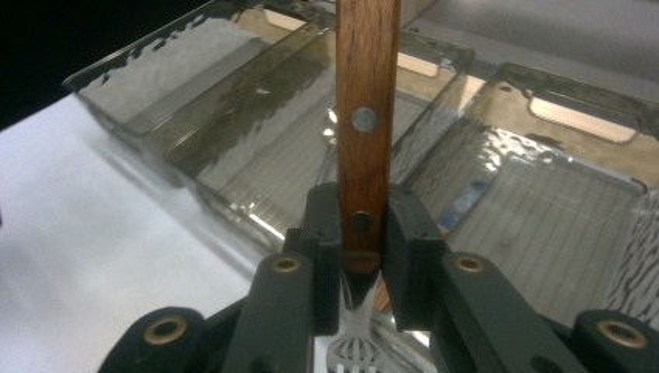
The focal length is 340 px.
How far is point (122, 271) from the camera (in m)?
0.296
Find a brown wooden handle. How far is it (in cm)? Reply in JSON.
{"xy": [367, 17], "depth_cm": 7.8}
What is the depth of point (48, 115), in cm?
44.2
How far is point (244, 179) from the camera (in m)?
0.345
